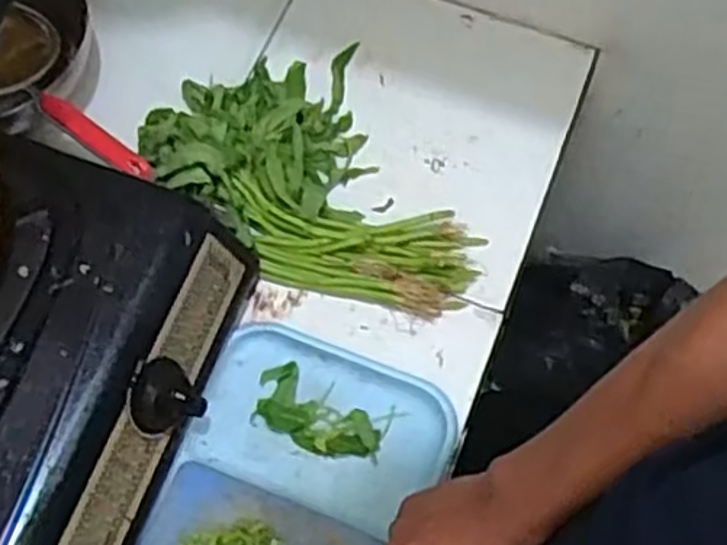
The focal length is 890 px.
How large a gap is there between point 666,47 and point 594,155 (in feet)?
0.511

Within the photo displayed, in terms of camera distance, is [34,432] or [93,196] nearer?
[34,432]

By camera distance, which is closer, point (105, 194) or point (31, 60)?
point (105, 194)

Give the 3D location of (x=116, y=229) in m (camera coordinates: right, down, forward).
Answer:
(-0.174, -0.030, 0.630)

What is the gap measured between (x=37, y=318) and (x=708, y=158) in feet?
2.240

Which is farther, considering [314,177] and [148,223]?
[314,177]

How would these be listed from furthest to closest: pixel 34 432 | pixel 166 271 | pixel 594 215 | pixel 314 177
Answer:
1. pixel 594 215
2. pixel 314 177
3. pixel 166 271
4. pixel 34 432

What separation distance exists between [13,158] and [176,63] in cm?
24.9

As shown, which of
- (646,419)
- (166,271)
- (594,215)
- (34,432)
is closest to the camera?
(646,419)

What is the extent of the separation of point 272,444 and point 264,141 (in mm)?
253

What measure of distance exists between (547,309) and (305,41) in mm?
432

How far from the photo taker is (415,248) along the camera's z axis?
752 mm

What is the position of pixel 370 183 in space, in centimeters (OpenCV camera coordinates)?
(0.6, -8.0, 80.1)

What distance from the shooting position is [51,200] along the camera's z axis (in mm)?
628

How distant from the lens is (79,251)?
62.3 cm

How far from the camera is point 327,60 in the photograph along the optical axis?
0.841 metres

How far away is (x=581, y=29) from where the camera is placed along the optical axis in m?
0.840

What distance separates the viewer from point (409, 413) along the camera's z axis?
0.697 meters

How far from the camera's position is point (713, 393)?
44.4cm

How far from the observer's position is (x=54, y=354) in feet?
1.967

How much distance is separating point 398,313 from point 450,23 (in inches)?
12.70

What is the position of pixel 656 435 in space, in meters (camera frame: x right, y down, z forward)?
(0.154, 0.086, 0.469)

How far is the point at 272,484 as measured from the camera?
0.680 m
